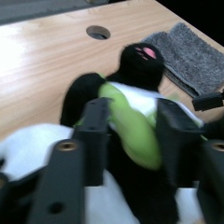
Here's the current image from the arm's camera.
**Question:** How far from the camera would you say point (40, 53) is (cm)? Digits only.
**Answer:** 32.9

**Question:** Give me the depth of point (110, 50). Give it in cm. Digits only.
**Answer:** 37.3

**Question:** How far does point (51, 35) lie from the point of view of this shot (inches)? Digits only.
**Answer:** 14.4

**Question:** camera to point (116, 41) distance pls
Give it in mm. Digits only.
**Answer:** 394

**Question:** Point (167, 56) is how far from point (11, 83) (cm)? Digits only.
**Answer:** 26.3

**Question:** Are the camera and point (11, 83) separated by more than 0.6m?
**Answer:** nope

